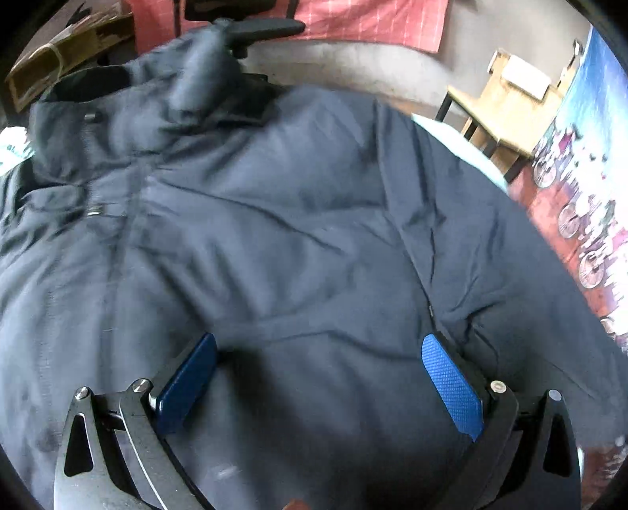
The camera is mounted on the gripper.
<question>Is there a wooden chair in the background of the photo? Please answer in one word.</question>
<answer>Yes</answer>
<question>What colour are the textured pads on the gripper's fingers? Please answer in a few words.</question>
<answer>The pads are blue.</answer>
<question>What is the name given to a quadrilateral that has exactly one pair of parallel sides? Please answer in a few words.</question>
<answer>A trapezium, or trapezoid</answer>
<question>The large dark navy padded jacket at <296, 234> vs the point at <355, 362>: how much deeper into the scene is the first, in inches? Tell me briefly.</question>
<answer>1.2 inches more distance.</answer>
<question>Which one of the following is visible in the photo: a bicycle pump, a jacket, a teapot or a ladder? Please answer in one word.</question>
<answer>Jacket</answer>
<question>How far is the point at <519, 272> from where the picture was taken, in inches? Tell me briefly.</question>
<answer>4.6 inches from the camera.</answer>
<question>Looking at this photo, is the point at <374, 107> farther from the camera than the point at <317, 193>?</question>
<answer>yes</answer>
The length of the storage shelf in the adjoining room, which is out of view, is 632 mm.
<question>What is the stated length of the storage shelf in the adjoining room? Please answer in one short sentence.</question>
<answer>The stated length of the storage shelf is 632 mm.</answer>
